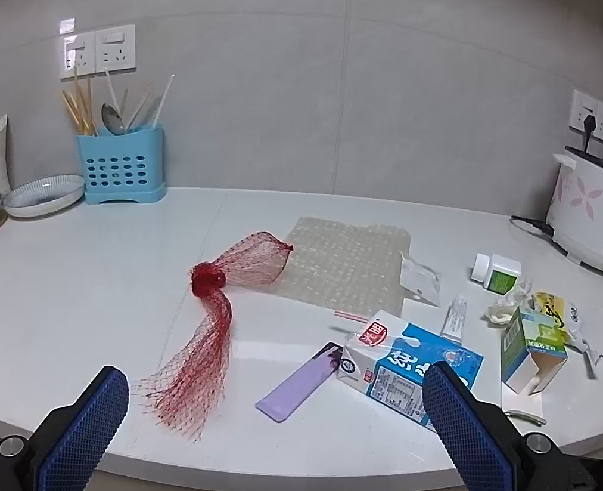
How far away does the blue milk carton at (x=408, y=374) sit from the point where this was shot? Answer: 0.26 meters
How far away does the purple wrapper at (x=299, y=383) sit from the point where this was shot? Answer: 0.29 meters
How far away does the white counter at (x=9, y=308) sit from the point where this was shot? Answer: 0.32 meters
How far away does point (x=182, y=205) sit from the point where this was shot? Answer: 0.62 meters
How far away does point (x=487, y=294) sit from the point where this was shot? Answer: 0.44 meters
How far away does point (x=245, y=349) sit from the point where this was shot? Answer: 0.32 meters
